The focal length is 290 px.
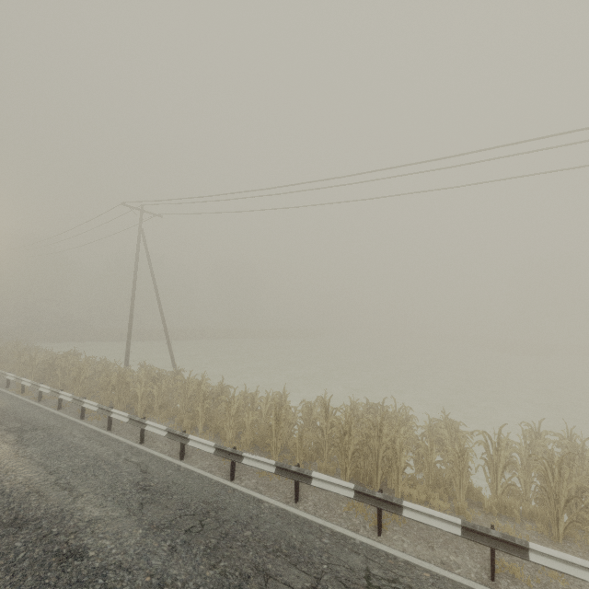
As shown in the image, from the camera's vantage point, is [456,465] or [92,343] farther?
[92,343]

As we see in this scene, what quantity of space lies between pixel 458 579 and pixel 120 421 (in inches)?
478

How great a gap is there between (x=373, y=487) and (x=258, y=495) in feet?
10.4

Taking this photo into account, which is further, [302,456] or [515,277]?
[515,277]

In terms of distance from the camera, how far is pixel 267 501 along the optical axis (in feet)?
23.2

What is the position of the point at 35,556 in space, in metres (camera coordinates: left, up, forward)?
(4.50, -4.55, 5.11)

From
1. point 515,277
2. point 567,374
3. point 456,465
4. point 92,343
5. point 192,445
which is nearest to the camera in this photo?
point 456,465

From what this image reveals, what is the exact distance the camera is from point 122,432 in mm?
10984

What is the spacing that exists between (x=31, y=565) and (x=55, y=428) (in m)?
7.10

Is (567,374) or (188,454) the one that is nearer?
(188,454)

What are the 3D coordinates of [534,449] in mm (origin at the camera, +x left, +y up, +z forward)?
(-7365, -4764, 9047)

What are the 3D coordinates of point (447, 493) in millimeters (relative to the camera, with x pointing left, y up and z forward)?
(-4156, -5405, 7988)

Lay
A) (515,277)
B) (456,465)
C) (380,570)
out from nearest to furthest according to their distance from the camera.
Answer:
(380,570) → (456,465) → (515,277)

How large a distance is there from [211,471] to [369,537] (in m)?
4.59

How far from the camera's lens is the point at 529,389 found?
24.0 meters

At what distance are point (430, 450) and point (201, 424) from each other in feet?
26.2

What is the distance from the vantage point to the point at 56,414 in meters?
12.1

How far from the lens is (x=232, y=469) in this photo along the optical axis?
8.02 metres
